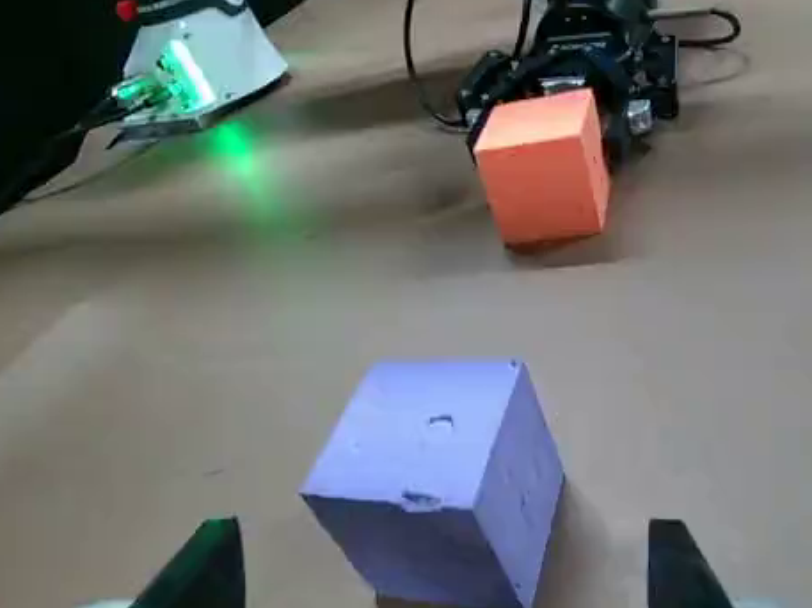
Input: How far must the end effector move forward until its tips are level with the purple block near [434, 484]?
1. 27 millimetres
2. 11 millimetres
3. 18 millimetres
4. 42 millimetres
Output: 4.
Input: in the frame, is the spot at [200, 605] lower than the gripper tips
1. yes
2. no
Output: 1.
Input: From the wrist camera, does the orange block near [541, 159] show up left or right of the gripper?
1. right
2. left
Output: 1.
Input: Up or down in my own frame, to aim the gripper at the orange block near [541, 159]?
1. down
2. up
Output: 2.
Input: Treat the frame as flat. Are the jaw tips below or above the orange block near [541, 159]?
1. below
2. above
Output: 1.
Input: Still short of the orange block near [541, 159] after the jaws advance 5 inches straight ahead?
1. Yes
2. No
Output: 1.
